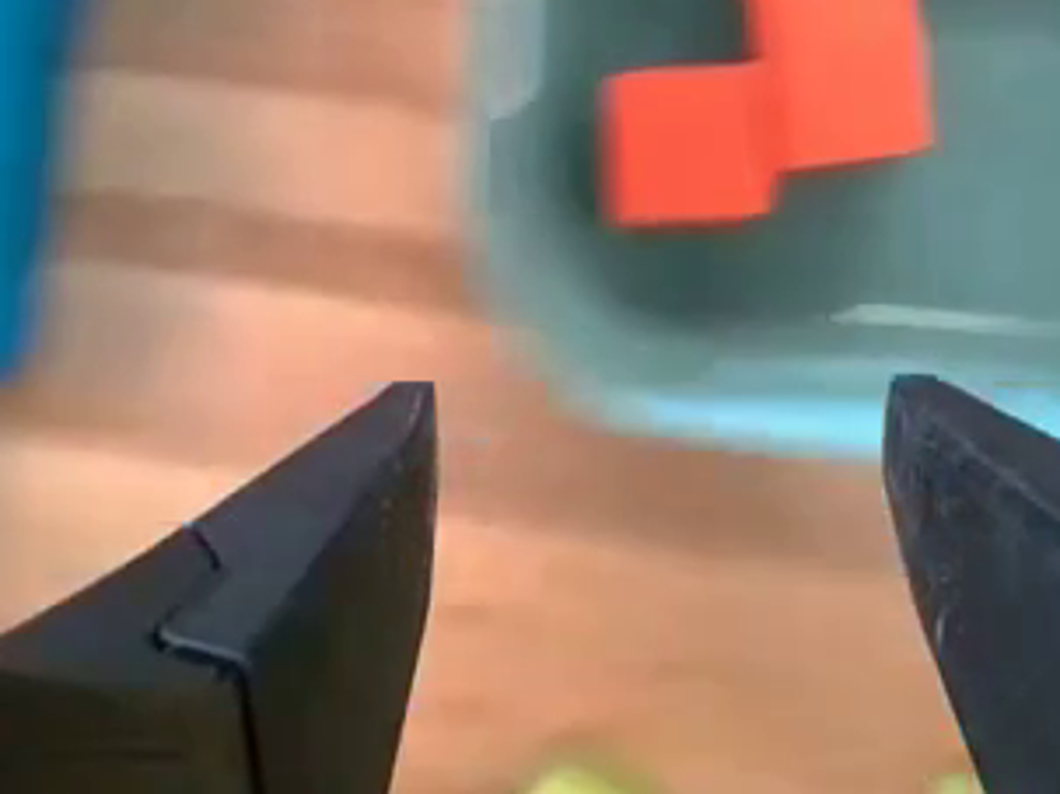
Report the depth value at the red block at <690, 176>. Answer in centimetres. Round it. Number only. 22
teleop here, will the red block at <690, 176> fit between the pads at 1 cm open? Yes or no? No
